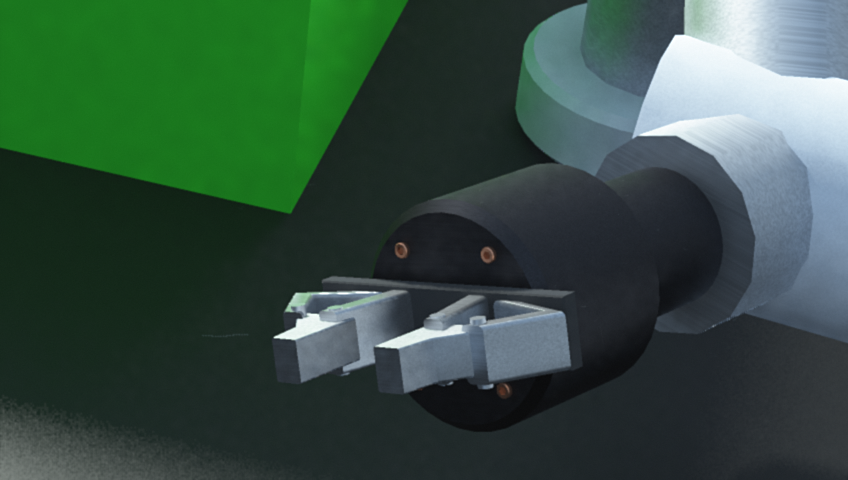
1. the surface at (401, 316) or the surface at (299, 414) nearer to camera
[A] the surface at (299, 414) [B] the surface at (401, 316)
B
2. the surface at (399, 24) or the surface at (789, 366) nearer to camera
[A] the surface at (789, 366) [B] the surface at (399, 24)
A
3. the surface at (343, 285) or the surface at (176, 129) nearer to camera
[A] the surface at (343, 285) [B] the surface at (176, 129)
A
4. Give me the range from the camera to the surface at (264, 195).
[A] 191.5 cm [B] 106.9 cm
B
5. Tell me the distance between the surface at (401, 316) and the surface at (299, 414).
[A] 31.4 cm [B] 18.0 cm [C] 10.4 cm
B
